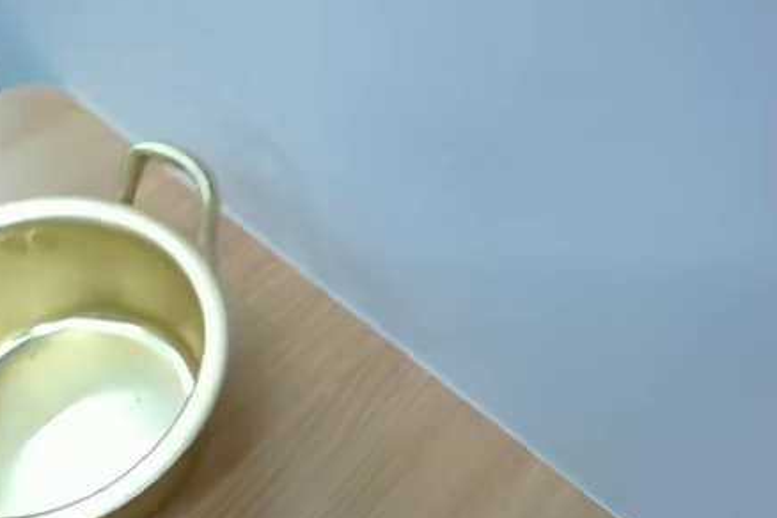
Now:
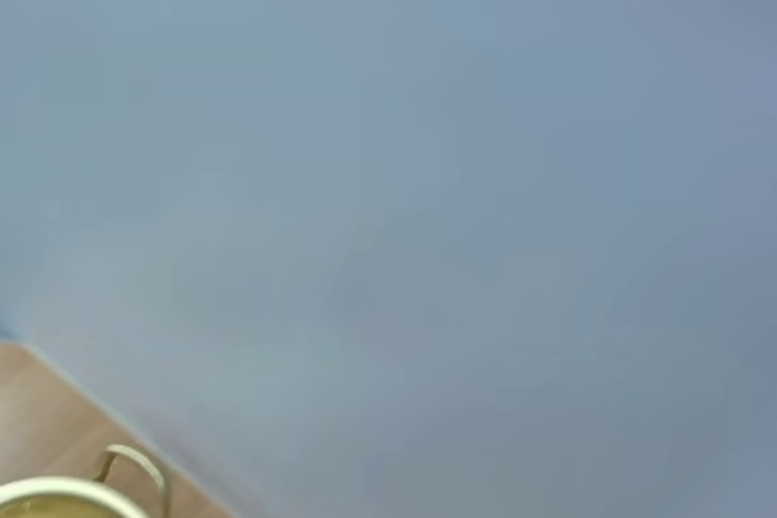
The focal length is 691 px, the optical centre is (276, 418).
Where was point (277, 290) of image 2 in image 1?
out of view
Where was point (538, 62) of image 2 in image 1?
out of view
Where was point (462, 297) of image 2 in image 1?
out of view
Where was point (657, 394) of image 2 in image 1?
out of view
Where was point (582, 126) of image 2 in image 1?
out of view
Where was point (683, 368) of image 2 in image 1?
out of view
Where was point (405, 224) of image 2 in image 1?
out of view
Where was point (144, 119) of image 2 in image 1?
out of view
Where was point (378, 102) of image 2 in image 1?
out of view
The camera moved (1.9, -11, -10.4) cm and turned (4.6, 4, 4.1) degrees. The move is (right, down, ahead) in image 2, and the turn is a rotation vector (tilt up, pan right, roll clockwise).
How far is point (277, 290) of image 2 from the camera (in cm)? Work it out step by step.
Match in image 1: out of view, so can't triangulate
Estimated depth ≈ 22.3 cm
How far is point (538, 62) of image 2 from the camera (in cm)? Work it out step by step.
Match in image 1: out of view, so can't triangulate
Estimated depth ≈ 11.3 cm
